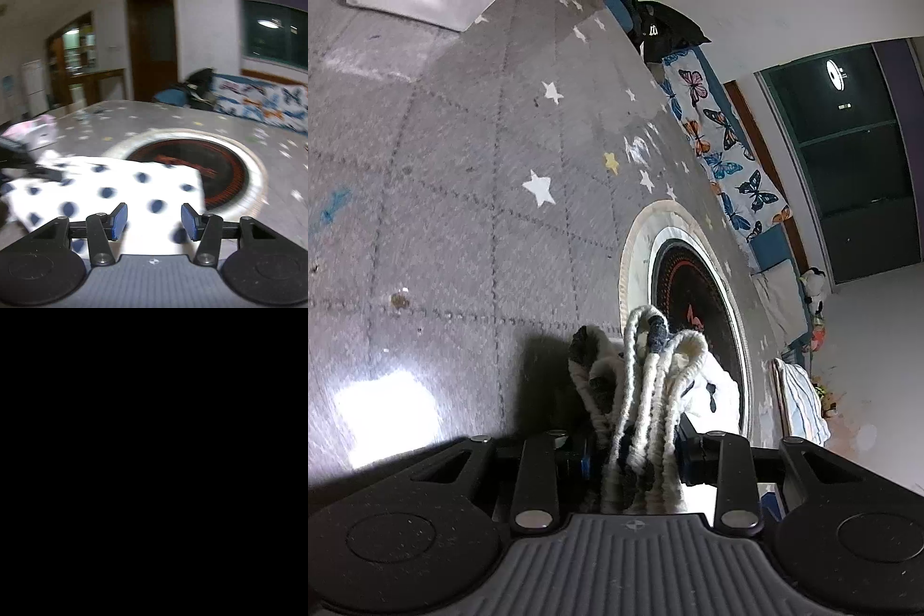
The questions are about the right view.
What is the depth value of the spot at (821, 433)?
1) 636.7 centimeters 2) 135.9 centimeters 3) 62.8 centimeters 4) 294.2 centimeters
3
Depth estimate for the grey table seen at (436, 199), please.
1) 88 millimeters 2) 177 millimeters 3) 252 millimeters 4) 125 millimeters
4
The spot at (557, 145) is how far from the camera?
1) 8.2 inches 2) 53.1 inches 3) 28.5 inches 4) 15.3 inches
1
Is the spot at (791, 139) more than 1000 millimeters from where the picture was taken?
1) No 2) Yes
2
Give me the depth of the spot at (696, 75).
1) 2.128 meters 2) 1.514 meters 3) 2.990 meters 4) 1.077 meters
2
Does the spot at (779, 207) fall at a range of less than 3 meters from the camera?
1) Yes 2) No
1
